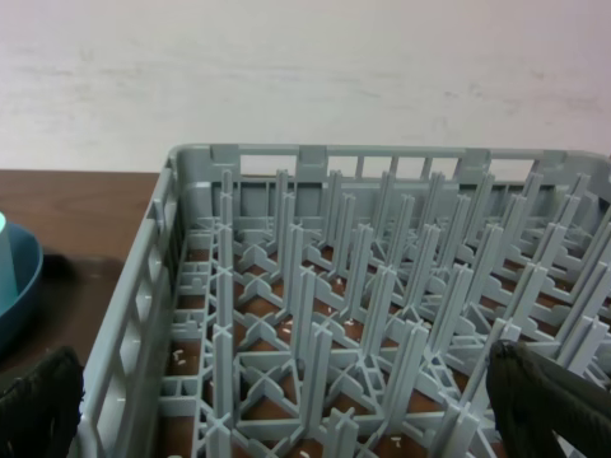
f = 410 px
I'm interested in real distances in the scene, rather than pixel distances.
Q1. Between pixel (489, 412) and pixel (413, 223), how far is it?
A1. Best guess: 8.6 in.

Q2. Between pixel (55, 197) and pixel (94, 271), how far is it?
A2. Best guess: 7.4 in.

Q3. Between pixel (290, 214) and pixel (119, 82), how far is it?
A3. Best guess: 12.7 in.

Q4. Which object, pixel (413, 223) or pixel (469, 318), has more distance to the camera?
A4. The farther one is pixel (413, 223).

